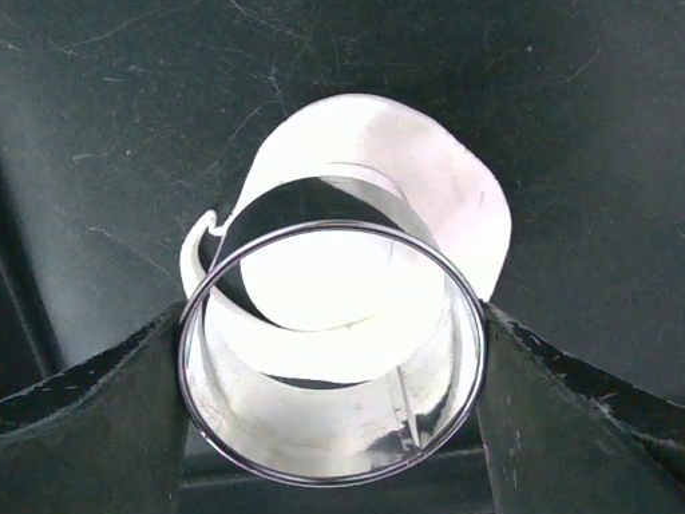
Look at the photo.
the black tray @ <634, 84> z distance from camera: 17.9 cm
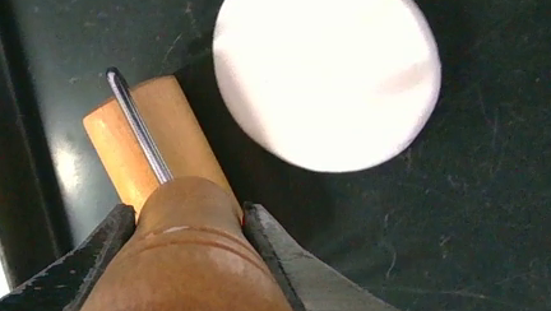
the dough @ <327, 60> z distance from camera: 19.9 cm
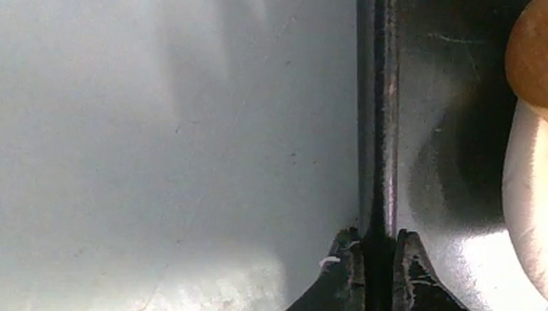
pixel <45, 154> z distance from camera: 11.2 cm
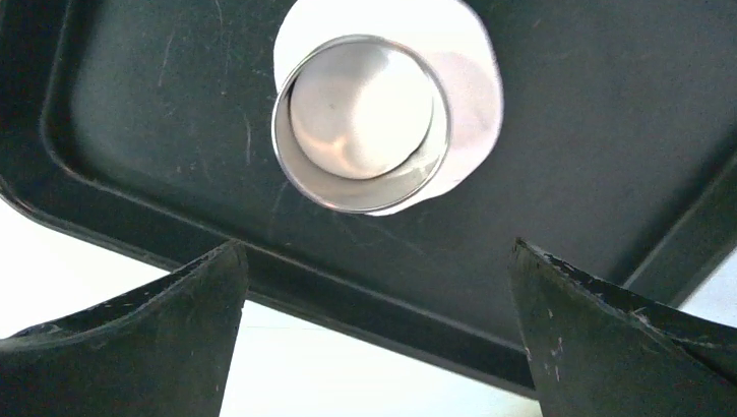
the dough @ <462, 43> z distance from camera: 18.9 cm
